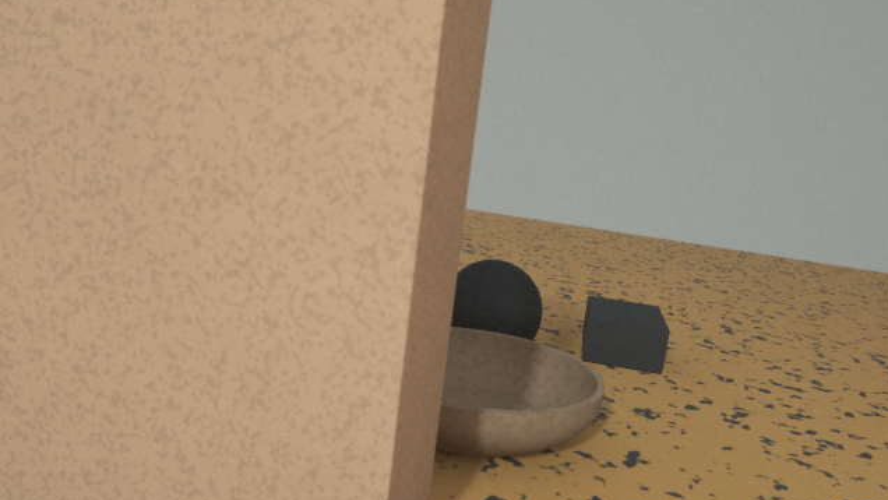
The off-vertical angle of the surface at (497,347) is 9 deg.
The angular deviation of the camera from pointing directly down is 81 deg.
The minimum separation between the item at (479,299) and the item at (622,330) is 3.3 cm.
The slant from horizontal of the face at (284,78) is 90 deg.
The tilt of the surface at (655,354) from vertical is 0 deg.
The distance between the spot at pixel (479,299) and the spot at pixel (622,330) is 9.6 cm.
